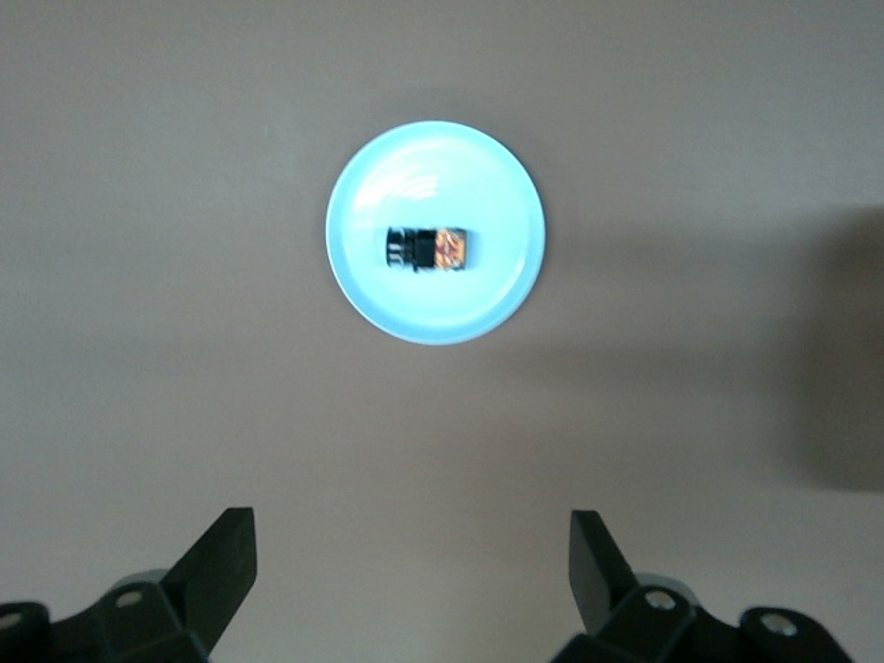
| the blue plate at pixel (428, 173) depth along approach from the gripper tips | 31 centimetres |
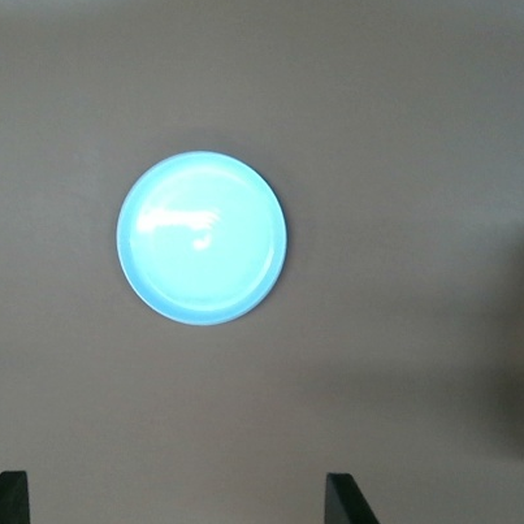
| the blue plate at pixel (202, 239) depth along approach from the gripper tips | 41 centimetres |
